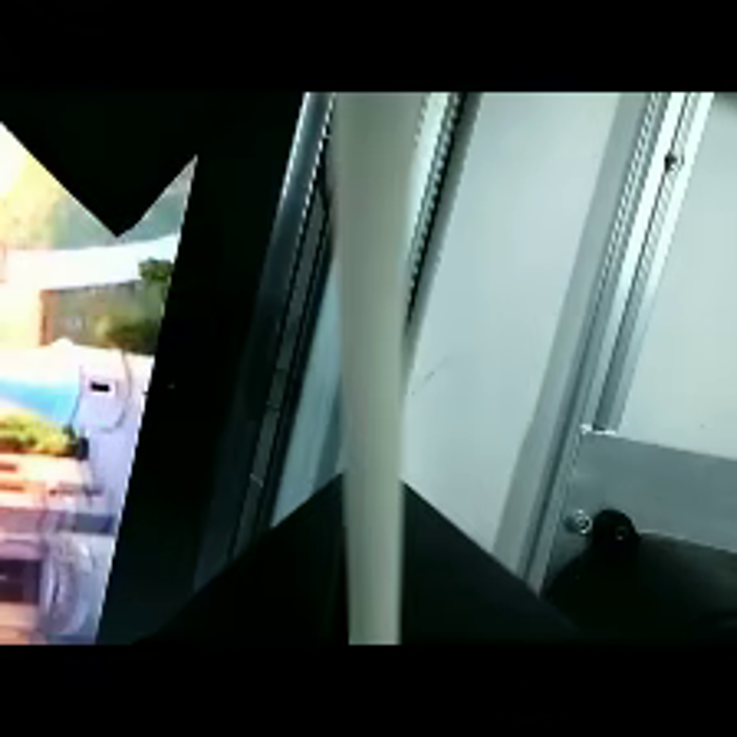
the point at [643, 406] vs the point at [27, 274] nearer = the point at [27, 274]
the point at [485, 521] z distance from camera = 35.1 cm
the point at [528, 380] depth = 34.3 cm
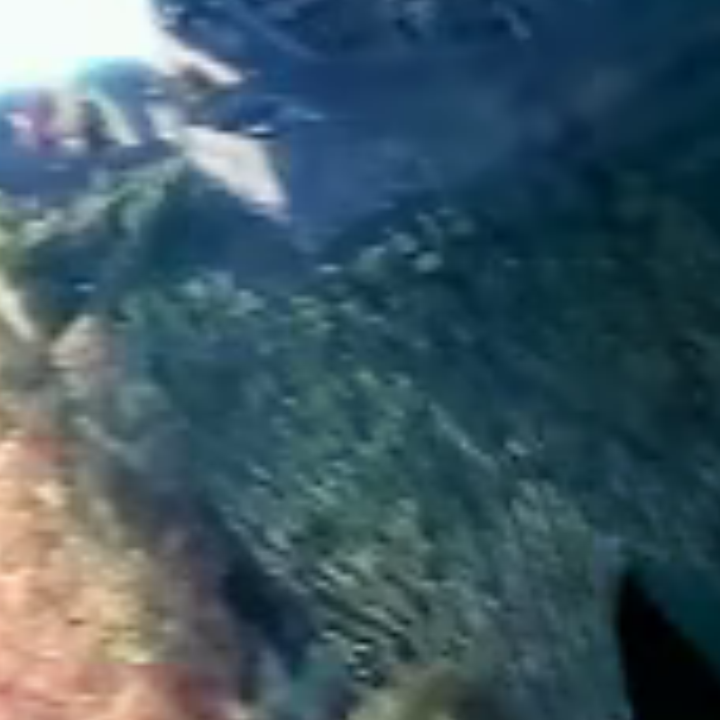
the point at [527, 22] z distance from camera = 53.7 cm
the point at [60, 180] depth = 43.9 cm
